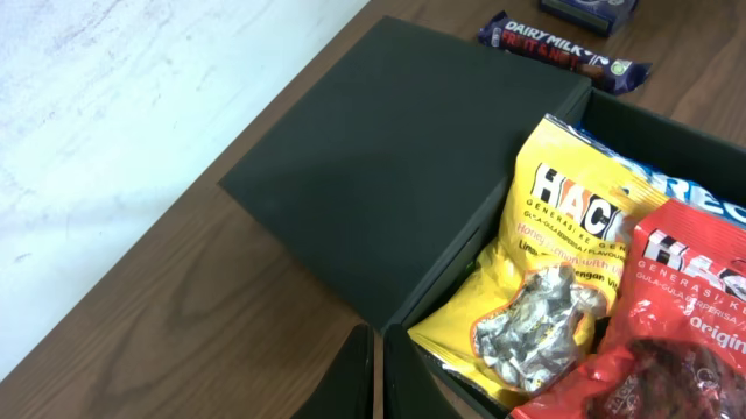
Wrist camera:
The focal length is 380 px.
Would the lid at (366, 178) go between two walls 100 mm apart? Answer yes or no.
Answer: No
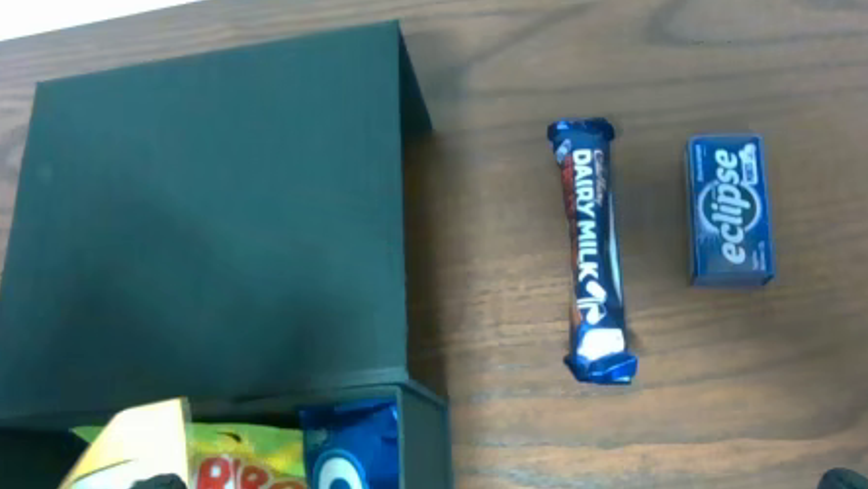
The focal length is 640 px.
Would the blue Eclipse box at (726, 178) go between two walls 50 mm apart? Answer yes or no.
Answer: Yes
